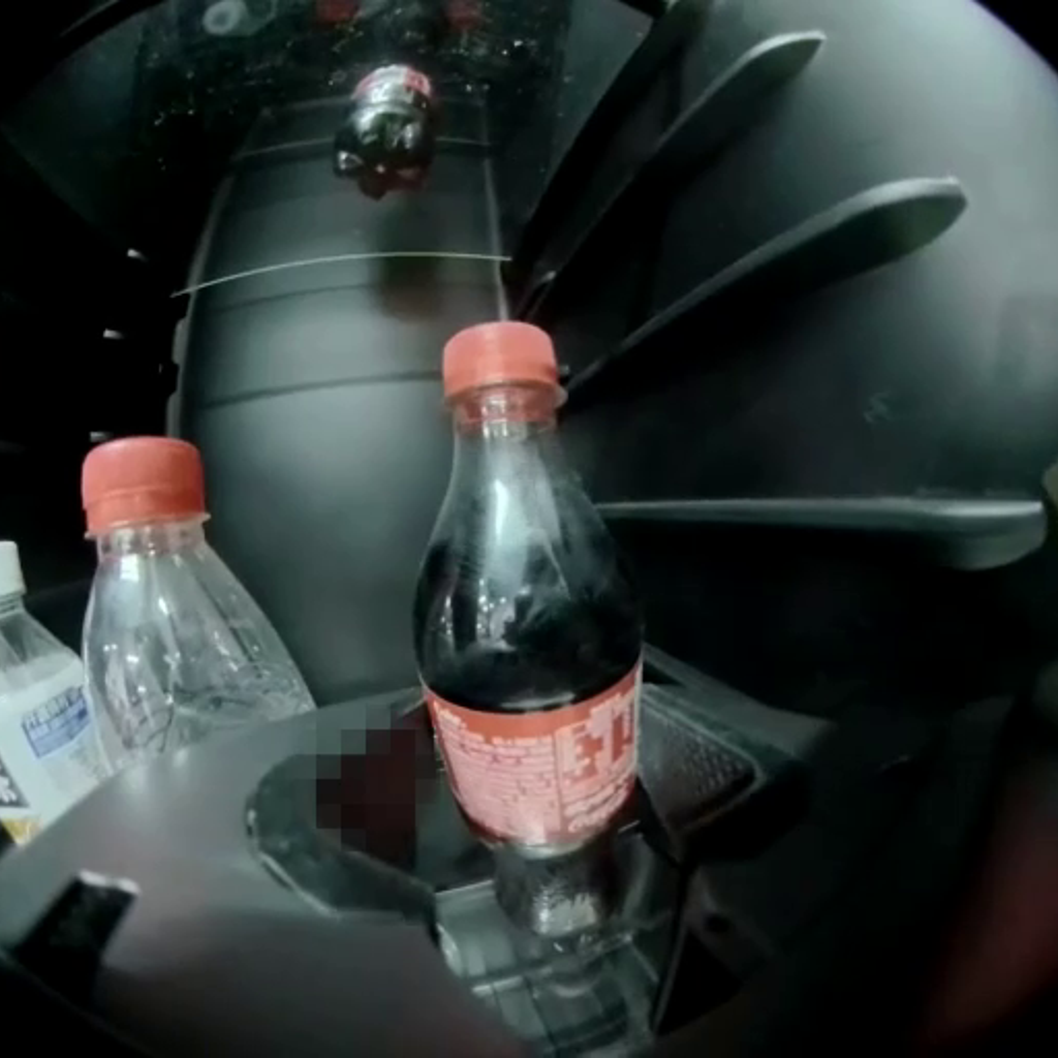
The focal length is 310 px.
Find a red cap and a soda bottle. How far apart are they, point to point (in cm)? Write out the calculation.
Red cap: at (486, 354), depth ≈ 7.0 cm
Soda bottle: at (527, 614), depth ≈ 6.5 cm
Difference in the image plane ≈ 6.2 cm
Depth difference = 7.0 − 6.5 = 0.5 cm
Total distance = √(difference in the image plane² + depth difference²) = √(6.2² + 0.5²) = 6.2 cm
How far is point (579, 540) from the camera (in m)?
0.074
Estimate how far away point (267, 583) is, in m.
0.199
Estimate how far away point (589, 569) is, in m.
0.072
